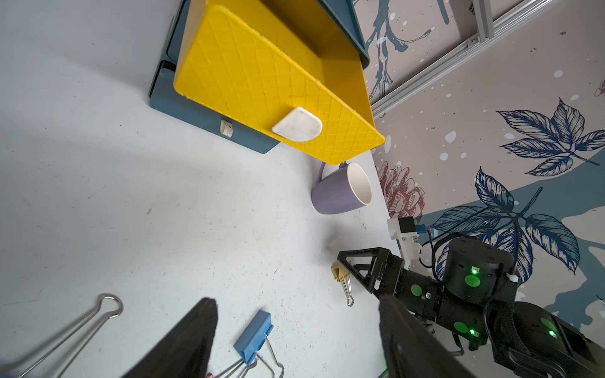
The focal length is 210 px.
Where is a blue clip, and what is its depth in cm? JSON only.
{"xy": [249, 344], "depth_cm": 25.1}
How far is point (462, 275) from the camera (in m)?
0.25
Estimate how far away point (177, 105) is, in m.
0.28
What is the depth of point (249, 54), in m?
0.13
